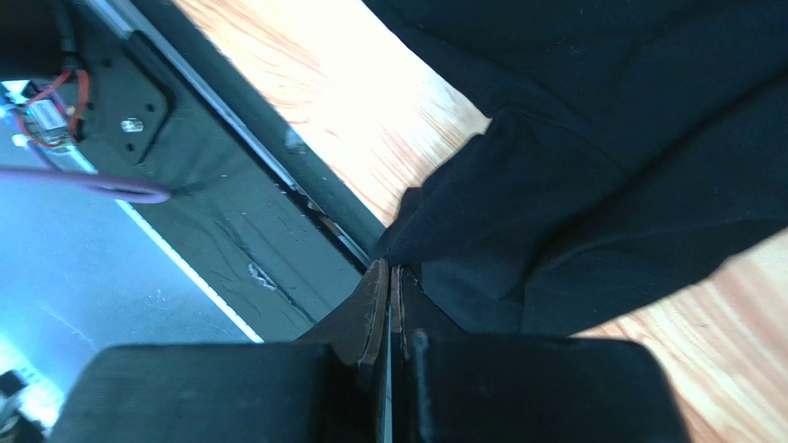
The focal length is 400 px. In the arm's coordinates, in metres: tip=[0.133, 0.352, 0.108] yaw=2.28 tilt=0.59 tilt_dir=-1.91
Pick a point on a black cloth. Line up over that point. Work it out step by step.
Black cloth: at (617, 185)
Spot straight below the gripper: (432, 202)
Offset right in the image ≈ 0.090 m
Offset up in the image ≈ 0.013 m
Image right, in the arm's axes = (cos(yaw), sin(yaw)) = (cos(2.28), sin(2.28)) = (-0.651, 0.759)
Image up, in the arm's axes = (-sin(yaw), cos(yaw)) = (-0.759, -0.651)
Move = offset right · image right + offset up · image up = 0.090 · (-0.651, 0.759) + 0.013 · (-0.759, -0.651) = (-0.068, 0.060) m
Goal = tip + move = (0.133, 0.352) + (-0.068, 0.060) = (0.065, 0.412) m
Length of the move = √((-0.068)² + 0.060²) = 0.091 m
Lined up before moving (within 0.02 m)? 0.091 ≥ 0.02, so no
